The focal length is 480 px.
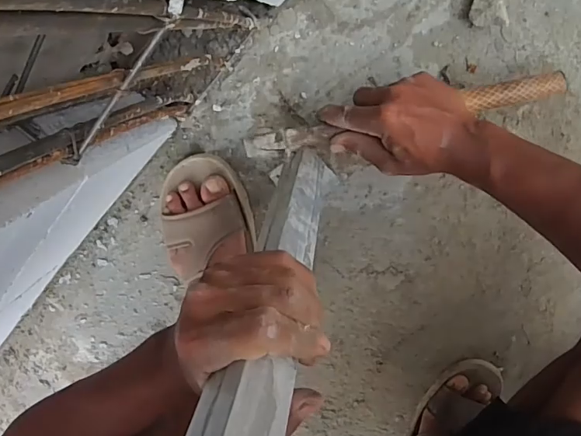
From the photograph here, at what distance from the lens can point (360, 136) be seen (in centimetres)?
43.2

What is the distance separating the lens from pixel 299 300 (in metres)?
0.265

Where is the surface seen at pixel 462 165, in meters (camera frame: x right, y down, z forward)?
(0.149, -0.040, 0.392)

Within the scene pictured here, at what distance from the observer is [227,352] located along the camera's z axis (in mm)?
241

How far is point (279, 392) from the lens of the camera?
0.774 feet

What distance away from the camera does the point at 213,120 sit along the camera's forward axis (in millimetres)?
537

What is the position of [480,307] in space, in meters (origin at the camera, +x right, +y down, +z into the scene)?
(0.249, 0.124, 0.585)

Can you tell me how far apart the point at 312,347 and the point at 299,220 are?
0.150 m

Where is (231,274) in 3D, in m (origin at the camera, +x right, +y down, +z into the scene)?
(-0.034, 0.033, 0.279)

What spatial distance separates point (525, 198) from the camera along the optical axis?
1.151ft

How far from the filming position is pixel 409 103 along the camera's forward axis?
15.65 inches

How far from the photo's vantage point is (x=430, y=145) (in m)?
0.399

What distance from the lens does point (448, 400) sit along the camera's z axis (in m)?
0.603
